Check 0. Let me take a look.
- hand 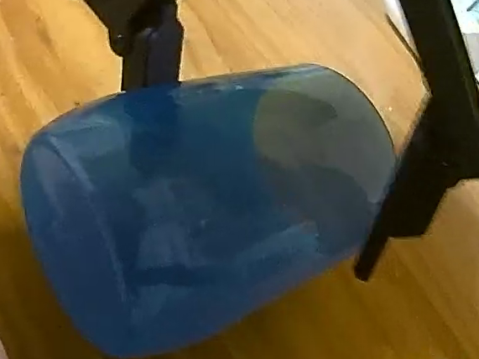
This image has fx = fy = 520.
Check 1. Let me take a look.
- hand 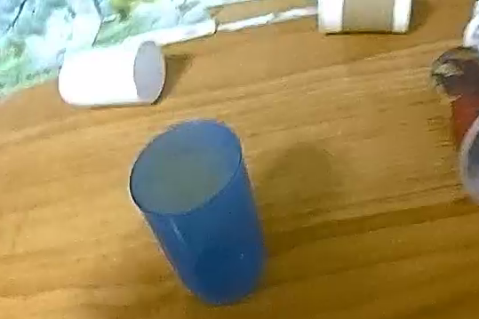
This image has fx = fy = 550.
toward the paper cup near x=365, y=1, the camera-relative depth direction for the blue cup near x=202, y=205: farther
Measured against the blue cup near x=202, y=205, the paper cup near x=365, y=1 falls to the right in the image.
